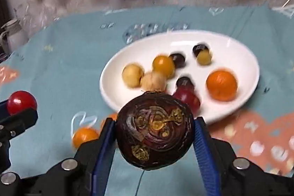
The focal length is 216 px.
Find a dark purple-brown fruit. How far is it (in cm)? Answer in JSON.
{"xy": [155, 130], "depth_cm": 10.9}
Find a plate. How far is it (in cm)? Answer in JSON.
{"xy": [117, 95], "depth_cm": 33.7}
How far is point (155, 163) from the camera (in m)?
0.11
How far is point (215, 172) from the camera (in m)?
0.07
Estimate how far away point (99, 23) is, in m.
0.66
